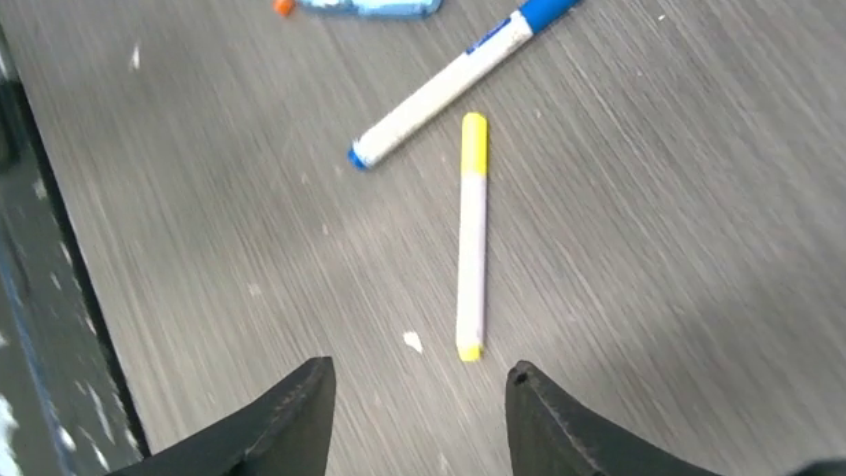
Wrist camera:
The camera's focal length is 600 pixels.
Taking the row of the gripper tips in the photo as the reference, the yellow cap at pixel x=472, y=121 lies above it.
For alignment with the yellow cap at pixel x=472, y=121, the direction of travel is right.
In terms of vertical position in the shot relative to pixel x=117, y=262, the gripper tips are further down.
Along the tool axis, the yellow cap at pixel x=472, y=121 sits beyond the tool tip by 7.0 inches.
